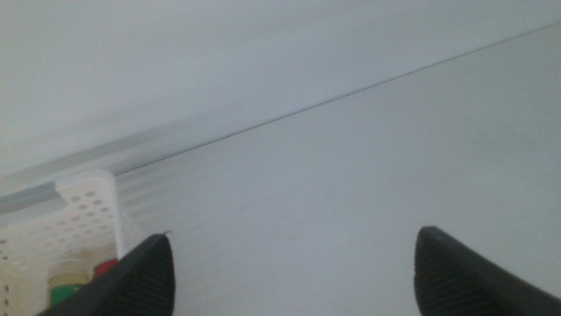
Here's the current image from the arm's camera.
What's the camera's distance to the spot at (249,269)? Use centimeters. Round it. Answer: 47 cm
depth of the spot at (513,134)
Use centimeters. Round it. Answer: 54 cm
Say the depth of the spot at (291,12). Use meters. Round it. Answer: 0.43 m
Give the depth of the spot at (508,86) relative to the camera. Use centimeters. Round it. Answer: 58 cm
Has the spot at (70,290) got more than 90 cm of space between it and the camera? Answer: Nope
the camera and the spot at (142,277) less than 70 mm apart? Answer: Nope
